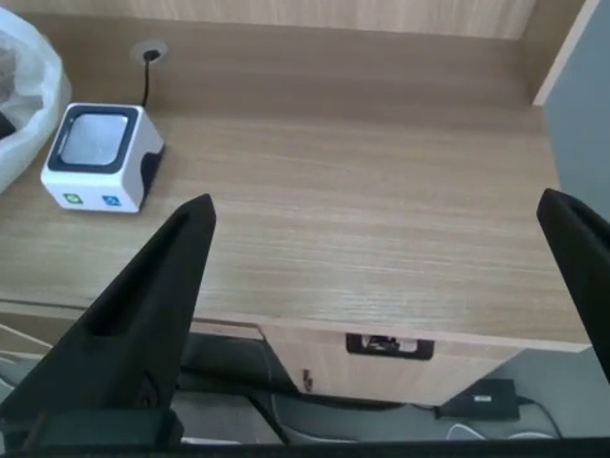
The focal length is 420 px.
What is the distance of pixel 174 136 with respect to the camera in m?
0.56

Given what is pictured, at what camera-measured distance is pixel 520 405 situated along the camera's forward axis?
38.99 inches

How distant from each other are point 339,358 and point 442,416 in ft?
1.81

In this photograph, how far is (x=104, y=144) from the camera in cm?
48.0

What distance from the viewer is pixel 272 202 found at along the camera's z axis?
19.61 inches

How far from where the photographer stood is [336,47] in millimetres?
631

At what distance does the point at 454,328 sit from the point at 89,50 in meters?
0.65

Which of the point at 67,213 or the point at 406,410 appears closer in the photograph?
the point at 67,213

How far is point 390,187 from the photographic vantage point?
0.50m

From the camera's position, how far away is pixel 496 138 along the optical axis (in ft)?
1.73

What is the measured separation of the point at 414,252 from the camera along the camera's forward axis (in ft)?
1.50

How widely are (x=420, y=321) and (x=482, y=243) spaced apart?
0.12 metres

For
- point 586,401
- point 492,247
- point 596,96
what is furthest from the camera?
point 596,96

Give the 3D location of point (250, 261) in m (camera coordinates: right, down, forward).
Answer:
(-0.058, 0.035, 0.463)

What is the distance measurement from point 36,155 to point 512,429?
1100mm

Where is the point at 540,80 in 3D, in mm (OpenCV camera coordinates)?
(316, -199, 528)

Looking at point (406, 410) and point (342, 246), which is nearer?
point (342, 246)
